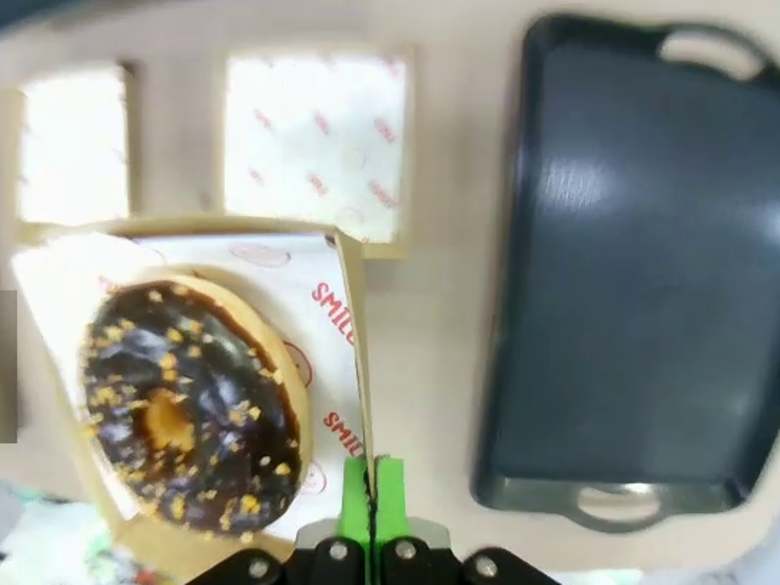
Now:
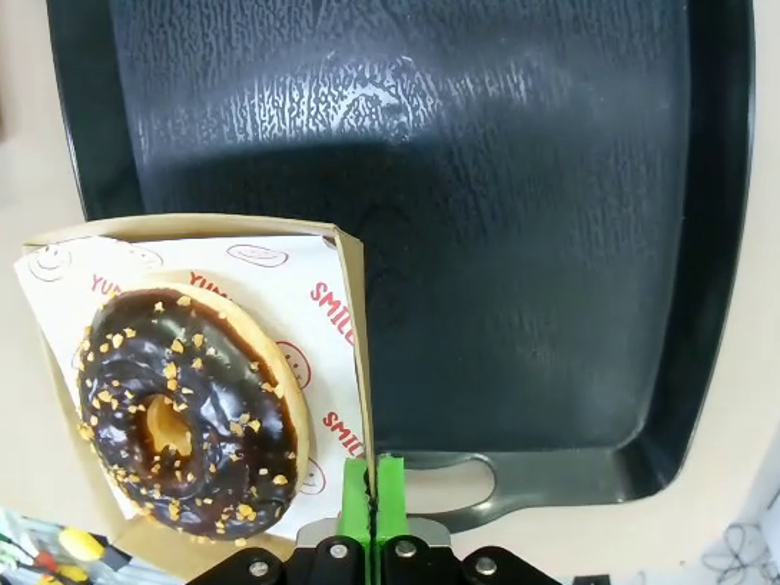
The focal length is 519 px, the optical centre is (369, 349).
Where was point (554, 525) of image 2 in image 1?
[672, 532]
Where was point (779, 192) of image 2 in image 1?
out of view
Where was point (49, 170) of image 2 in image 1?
[436, 279]
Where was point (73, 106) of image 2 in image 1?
[505, 254]
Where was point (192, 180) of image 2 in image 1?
[553, 315]
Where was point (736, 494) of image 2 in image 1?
[770, 515]
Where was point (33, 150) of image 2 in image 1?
[425, 260]
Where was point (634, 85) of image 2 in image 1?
[771, 299]
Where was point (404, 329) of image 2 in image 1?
[639, 413]
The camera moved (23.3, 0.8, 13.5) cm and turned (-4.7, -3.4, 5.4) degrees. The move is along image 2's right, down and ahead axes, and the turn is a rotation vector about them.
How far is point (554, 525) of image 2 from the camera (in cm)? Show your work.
Same point in image 1: (672, 532)
Lens distortion: too large to triangulate
Depth by eye: about 30.1 cm
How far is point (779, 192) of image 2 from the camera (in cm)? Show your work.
Same point in image 1: out of view, so can't triangulate
Depth by eye: about 18.1 cm
